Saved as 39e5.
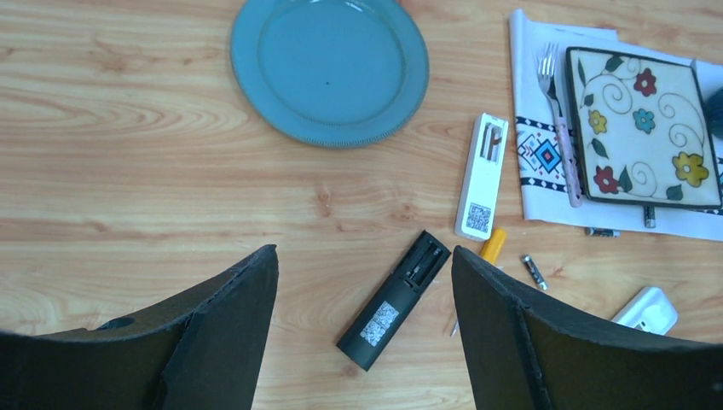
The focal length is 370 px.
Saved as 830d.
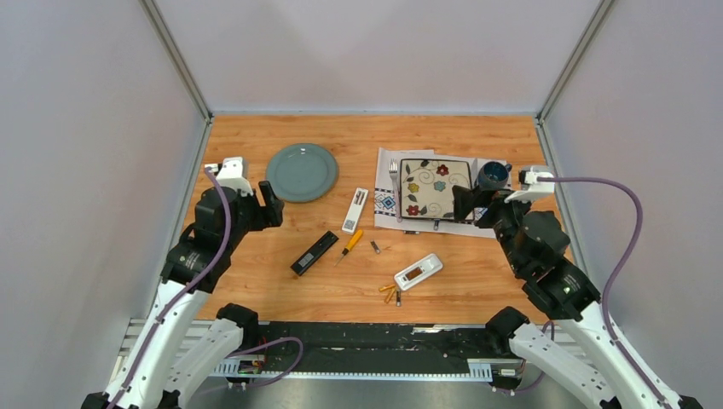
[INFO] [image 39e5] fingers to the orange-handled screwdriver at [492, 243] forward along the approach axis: 15 cm.
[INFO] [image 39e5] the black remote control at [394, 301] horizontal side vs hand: Right.
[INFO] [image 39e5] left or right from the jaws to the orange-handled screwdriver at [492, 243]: Right.
